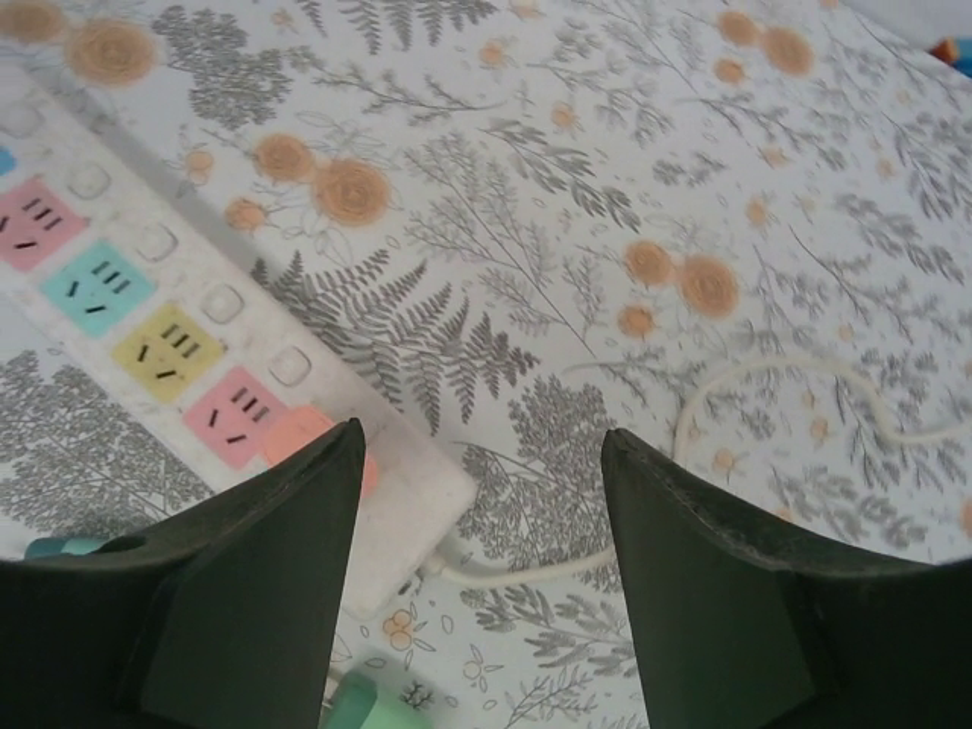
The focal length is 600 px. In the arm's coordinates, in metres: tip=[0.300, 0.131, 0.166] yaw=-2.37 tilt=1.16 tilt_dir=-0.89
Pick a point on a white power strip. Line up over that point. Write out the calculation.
White power strip: pixel (167, 325)
Spot straight below the gripper: (430, 483)
Gap right in the image ≈ -0.119 m
Gap up in the image ≈ 0.066 m
Image right, in the arm's axes = (cos(yaw), sin(yaw)) = (cos(-2.37), sin(-2.37)) = (-0.717, -0.697)
Image up, in the arm's axes = (-sin(yaw), cos(yaw)) = (0.697, -0.717)
Move = gap right × image right + gap up × image up = -0.119 × (-0.717, -0.697) + 0.066 × (0.697, -0.717) = (0.131, 0.036) m
Target = tip + move = (0.300, 0.131) + (0.131, 0.036) = (0.431, 0.167) m
Length of the move = √(0.131² + 0.036²) = 0.136 m
Lined up to begin with (within 0.02 m)? 0.136 ≥ 0.02, so no
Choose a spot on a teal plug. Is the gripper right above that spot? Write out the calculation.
Teal plug: pixel (359, 705)
Spot straight below the gripper: (430, 483)
Gap right in the image ≈ -0.026 m
Gap up in the image ≈ -0.092 m
Image right, in the arm's axes = (cos(yaw), sin(yaw)) = (cos(-2.37), sin(-2.37)) = (-0.717, -0.697)
Image up, in the arm's axes = (-sin(yaw), cos(yaw)) = (0.697, -0.717)
Move = gap right × image right + gap up × image up = -0.026 × (-0.717, -0.697) + (-0.092) × (0.697, -0.717) = (-0.045, 0.084) m
Target = tip + move = (0.300, 0.131) + (-0.045, 0.084) = (0.255, 0.215) m
Length of the move = √((-0.045)² + 0.084²) = 0.095 m
Lined up (within 0.02 m)? 0.095 ≥ 0.02, so no
